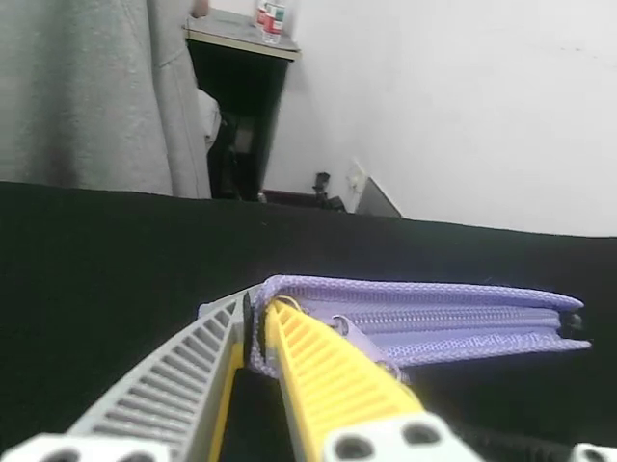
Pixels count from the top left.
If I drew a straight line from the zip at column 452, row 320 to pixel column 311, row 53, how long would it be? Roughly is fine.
Approximately 210 cm
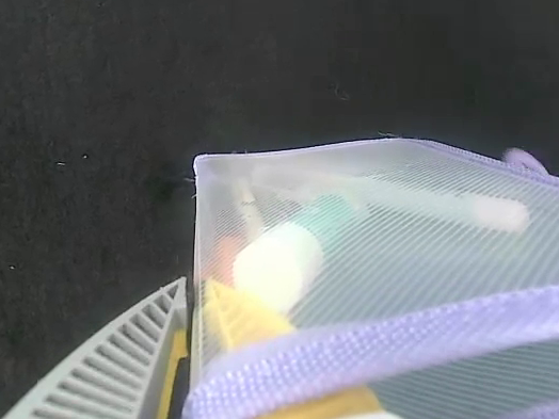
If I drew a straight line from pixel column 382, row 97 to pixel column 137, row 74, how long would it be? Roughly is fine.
Approximately 13 cm
